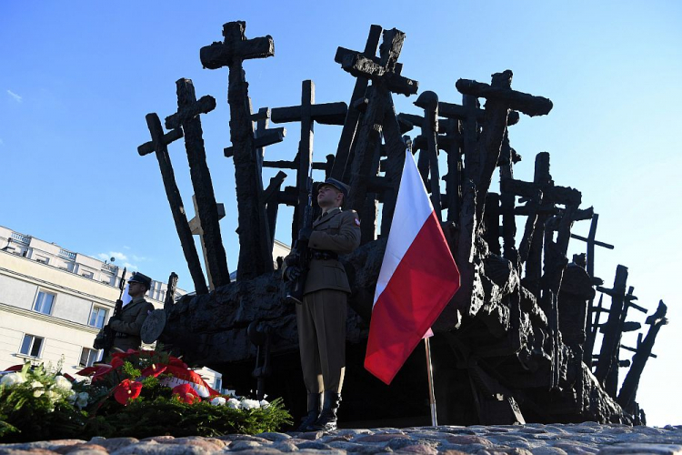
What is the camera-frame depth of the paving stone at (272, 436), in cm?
397.1
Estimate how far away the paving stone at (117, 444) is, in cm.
319.7
